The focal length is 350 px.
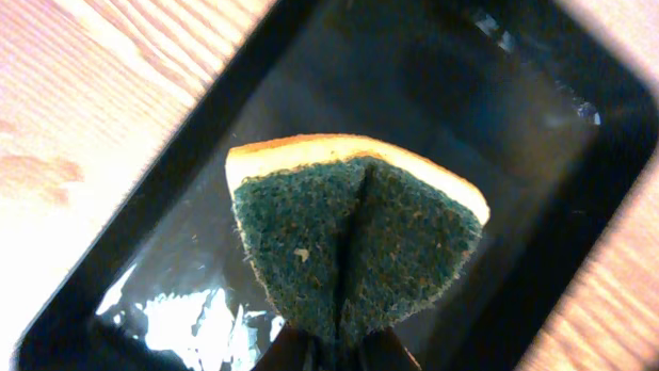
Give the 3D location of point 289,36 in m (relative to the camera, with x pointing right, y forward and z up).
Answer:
(-0.020, 0.176, 0.075)

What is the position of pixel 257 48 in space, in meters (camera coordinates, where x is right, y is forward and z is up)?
(-0.032, 0.155, 0.061)

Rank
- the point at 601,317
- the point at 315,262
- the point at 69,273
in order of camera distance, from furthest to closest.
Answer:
the point at 601,317, the point at 69,273, the point at 315,262

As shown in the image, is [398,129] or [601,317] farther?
[601,317]

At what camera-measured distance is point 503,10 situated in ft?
0.611

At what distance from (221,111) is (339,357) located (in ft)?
0.414

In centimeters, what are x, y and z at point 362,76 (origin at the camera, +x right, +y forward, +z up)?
(1.8, 18.7, 5.9)

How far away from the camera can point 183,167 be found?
161 millimetres

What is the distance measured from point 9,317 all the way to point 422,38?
0.823 feet

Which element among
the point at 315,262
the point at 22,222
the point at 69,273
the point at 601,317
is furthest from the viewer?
the point at 601,317

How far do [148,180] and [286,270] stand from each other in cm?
9.5

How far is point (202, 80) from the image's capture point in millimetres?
175

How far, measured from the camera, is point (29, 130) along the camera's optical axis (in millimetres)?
165

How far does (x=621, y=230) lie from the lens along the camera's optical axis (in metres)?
0.216

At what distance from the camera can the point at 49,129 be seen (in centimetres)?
16.6

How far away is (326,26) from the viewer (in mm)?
183

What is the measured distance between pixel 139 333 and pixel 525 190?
0.738 ft

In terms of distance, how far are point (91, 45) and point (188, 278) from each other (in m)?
0.123

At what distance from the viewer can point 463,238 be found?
70mm

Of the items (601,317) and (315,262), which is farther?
(601,317)

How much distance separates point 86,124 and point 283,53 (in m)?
0.101

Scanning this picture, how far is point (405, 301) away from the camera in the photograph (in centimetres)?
7.0
